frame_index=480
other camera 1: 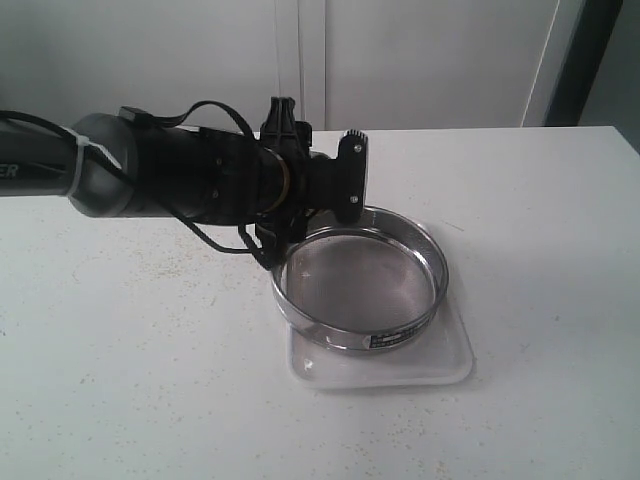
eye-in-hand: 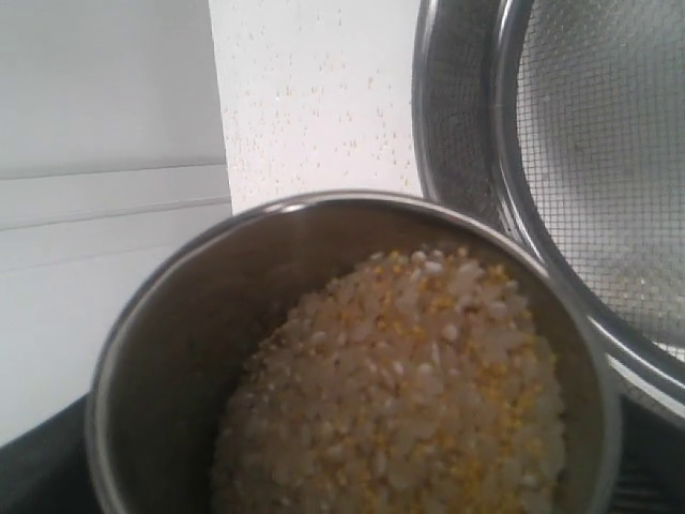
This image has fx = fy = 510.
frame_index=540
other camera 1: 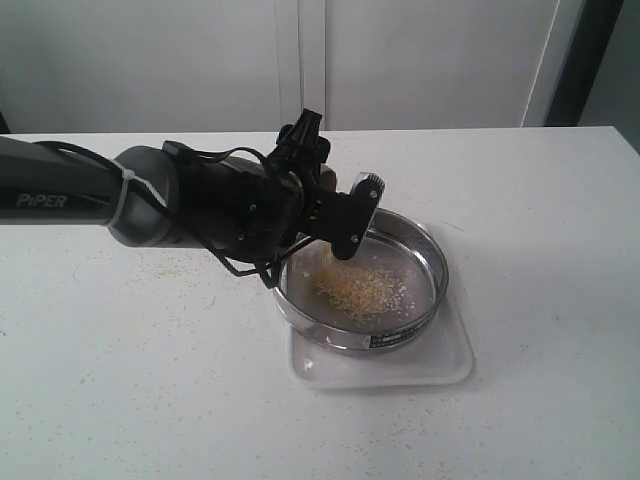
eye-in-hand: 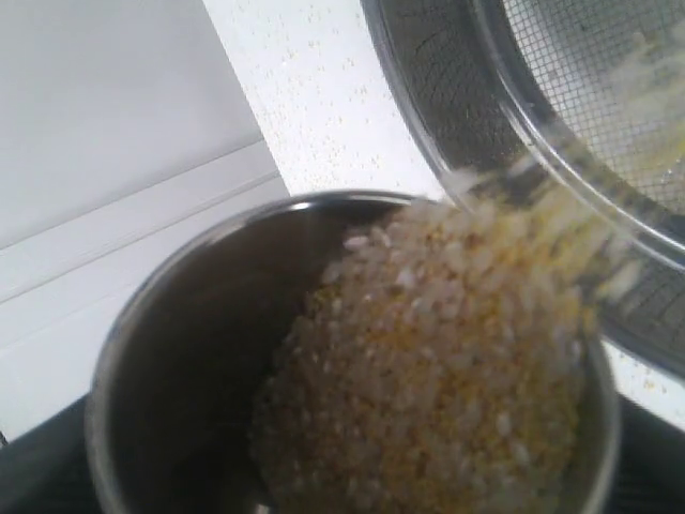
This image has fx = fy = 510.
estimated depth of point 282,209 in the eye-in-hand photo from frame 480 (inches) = 3.5
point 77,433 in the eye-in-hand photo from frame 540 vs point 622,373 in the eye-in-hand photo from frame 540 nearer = point 77,433 in the eye-in-hand photo from frame 540
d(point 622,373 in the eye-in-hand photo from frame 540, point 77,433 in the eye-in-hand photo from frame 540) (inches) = 8.6
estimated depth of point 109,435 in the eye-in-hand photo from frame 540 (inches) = 3.0
